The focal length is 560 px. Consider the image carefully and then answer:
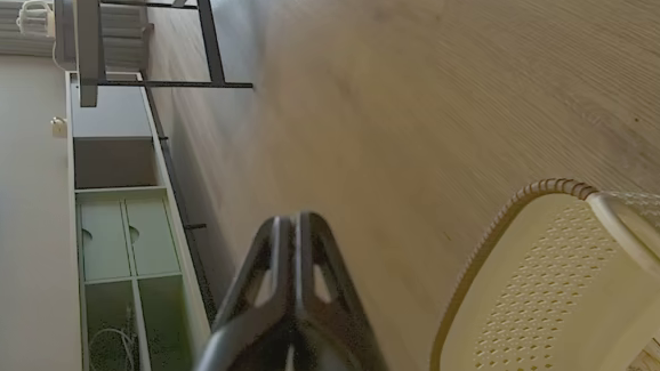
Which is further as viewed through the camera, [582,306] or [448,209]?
[448,209]

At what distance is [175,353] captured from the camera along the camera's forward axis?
1.828 meters

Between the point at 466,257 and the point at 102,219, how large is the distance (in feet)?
4.662

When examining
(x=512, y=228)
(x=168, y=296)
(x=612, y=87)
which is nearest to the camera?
(x=512, y=228)

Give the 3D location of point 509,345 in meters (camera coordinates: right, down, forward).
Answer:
(0.170, 0.151, 0.568)

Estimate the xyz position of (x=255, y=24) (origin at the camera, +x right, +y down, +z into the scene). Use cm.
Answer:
(-20.5, -44.3, 152.2)

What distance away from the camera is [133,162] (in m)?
2.277

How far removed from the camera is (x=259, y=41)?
58.75 inches

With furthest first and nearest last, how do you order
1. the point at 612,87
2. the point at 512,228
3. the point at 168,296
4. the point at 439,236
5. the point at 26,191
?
the point at 26,191 > the point at 168,296 > the point at 439,236 > the point at 612,87 > the point at 512,228

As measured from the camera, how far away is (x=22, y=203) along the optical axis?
242.3cm

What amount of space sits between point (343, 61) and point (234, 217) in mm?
875

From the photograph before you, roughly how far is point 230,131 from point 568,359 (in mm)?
1384

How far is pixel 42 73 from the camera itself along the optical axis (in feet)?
10.990

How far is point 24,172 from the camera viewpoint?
8.499ft

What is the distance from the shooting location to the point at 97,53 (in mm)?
1381

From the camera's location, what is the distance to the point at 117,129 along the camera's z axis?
2230 mm

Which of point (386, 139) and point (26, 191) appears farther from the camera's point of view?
point (26, 191)

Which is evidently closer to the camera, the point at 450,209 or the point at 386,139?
the point at 450,209

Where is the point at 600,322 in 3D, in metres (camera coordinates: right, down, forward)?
(0.250, 0.127, 0.557)

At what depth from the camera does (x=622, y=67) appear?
53.7cm

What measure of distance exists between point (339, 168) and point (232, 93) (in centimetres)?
78.5

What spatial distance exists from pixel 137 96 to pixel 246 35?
3.610ft

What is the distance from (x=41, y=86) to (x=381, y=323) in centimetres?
300.5
